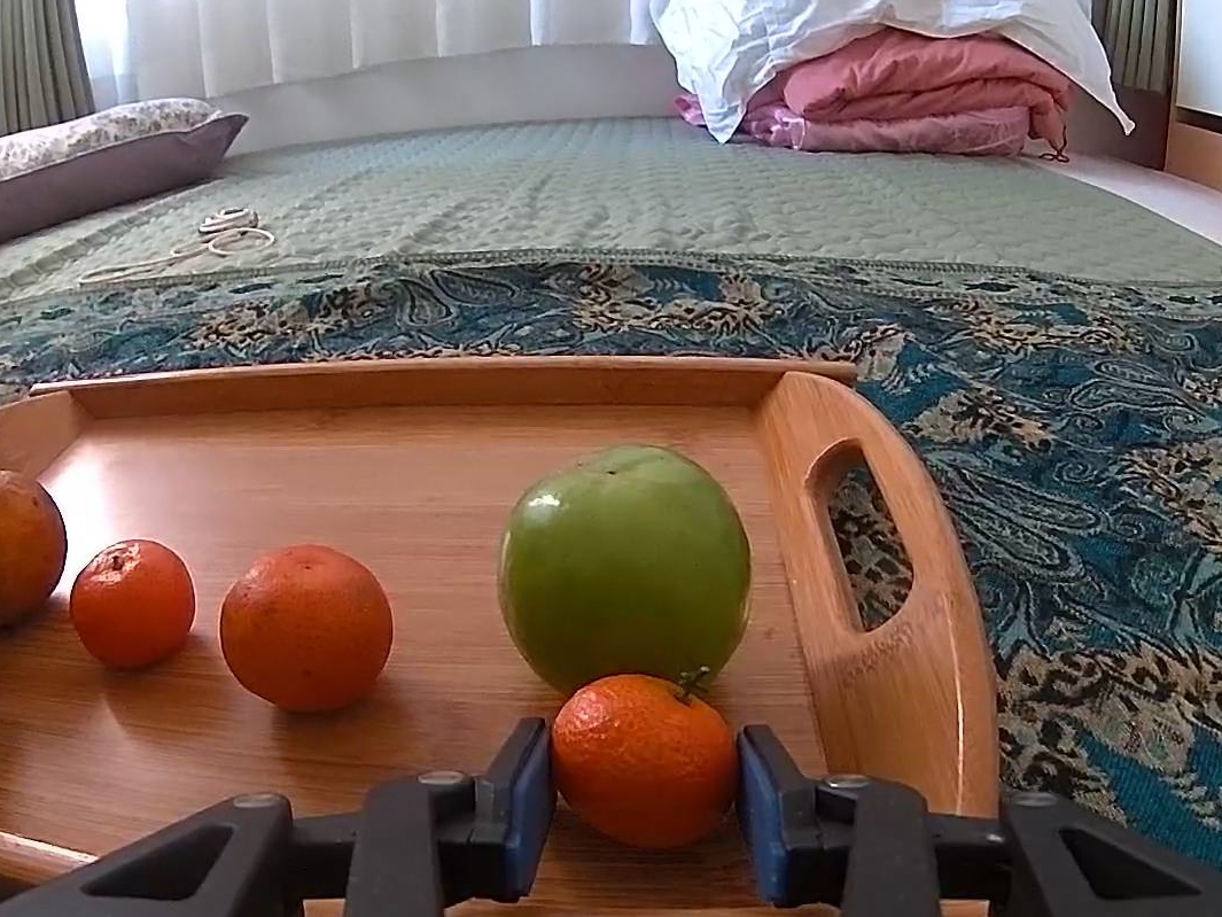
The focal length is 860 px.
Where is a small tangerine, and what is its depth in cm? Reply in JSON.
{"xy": [645, 760], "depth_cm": 12.8}
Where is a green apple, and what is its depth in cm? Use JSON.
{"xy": [624, 565], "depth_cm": 17.5}
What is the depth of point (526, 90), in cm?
148.6
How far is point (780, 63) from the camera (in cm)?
113.6
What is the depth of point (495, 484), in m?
0.288
